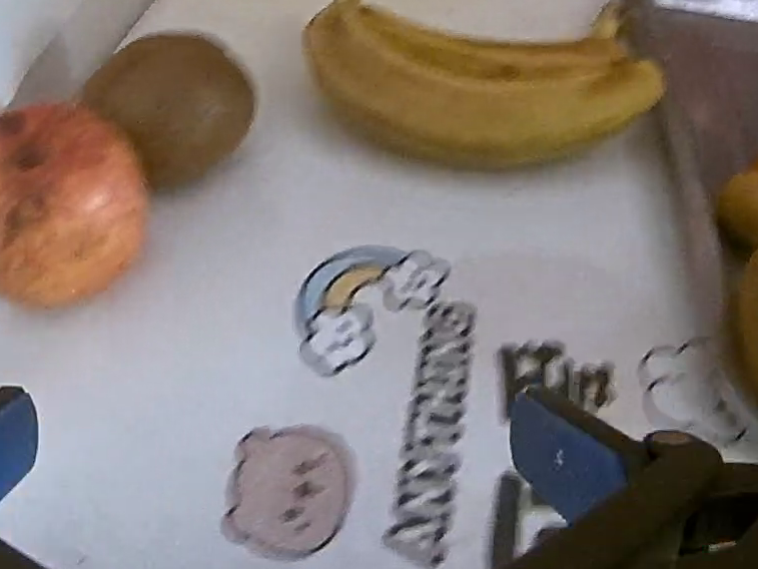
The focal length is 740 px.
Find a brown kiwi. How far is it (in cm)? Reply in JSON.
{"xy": [177, 95], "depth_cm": 25.6}
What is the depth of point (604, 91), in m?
0.26
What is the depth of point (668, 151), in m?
0.28
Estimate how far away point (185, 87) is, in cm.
25.8
